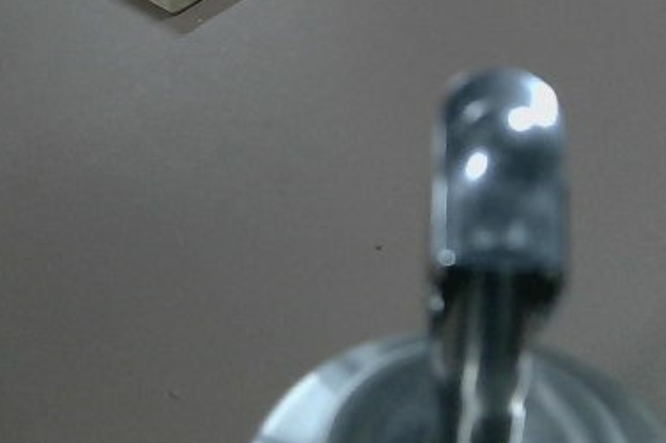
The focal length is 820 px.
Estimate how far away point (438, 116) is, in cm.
37.9
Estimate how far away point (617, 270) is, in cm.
30.7
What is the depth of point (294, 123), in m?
0.39
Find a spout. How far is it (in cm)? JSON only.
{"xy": [498, 194], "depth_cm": 13.0}
